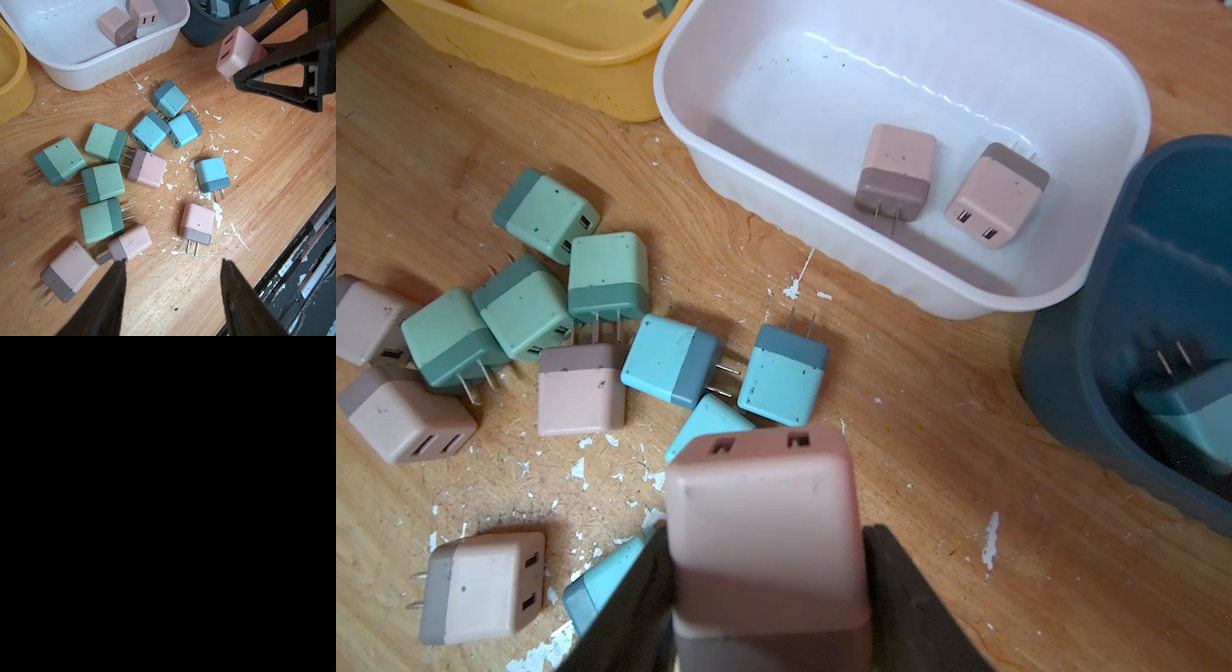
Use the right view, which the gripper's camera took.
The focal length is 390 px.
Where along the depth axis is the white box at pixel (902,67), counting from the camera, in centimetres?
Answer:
27.4cm
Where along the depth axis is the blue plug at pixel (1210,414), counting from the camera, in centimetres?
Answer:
20.5cm
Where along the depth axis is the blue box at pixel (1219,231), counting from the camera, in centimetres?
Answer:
23.0cm
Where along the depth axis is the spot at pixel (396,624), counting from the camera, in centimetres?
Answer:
20.6cm
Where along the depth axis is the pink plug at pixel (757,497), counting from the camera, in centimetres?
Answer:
7.7cm
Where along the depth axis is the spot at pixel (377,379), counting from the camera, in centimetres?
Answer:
19.1cm
